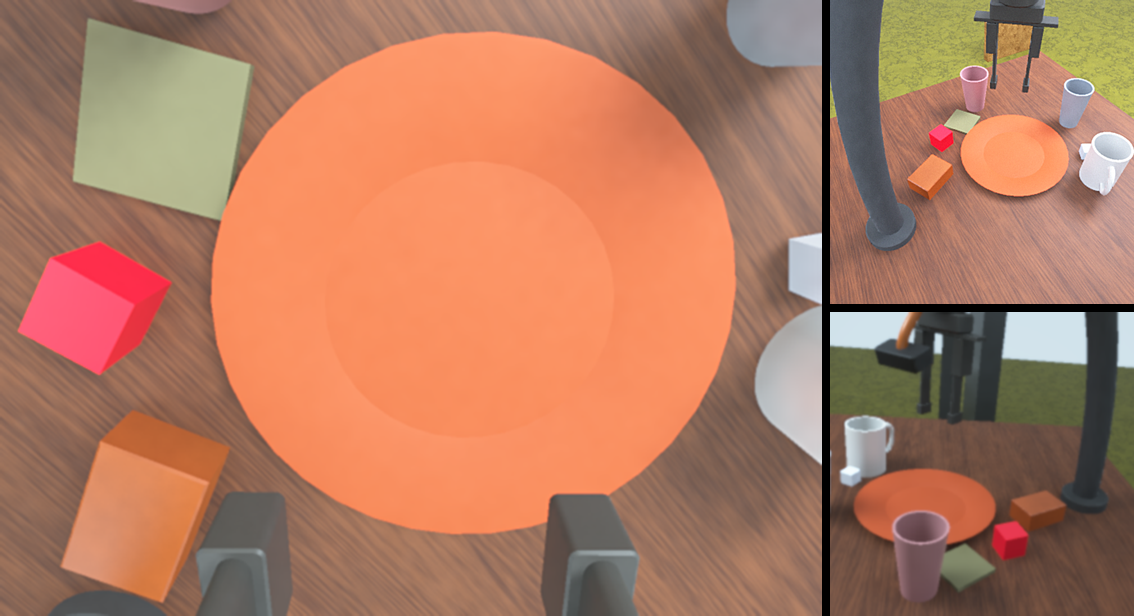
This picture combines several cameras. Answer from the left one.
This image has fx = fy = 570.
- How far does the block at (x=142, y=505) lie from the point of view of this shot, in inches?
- 11.1 inches.
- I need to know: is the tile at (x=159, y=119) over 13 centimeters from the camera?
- Yes.
